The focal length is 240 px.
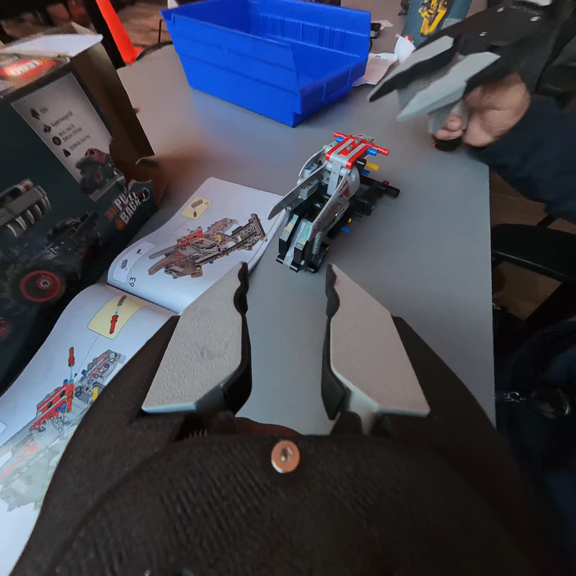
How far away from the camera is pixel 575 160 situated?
0.288 m

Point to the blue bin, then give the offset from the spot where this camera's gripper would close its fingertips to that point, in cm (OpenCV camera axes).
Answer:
[274,59], offset (-1.9, -30.0, 18.1)

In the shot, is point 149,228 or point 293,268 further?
point 149,228

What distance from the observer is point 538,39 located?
0.757ft

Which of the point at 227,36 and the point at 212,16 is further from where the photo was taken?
the point at 212,16

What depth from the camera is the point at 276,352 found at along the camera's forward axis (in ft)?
0.689

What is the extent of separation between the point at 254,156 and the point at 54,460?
38.7 centimetres

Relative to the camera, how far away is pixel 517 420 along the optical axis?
222 mm

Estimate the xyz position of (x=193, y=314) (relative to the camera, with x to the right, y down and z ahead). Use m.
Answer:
(-0.036, 0.010, 0.093)

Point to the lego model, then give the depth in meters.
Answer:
(330, 202), 0.195 meters

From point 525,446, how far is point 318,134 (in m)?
0.456

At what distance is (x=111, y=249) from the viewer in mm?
255

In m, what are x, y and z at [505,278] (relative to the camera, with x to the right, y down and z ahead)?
(1.049, -0.047, 1.165)

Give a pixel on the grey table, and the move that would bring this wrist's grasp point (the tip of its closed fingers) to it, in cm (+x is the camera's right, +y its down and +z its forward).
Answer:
(421, 280), offset (13.7, 0.7, 9.6)

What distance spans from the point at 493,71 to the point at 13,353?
1.602 ft

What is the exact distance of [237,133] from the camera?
1.301 ft

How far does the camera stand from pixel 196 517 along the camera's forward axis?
0.138ft

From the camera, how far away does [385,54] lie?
53.0 cm

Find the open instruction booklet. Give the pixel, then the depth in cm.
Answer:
[199, 237], 27.7 cm

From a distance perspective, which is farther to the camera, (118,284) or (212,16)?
(212,16)

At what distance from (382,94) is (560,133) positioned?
217mm
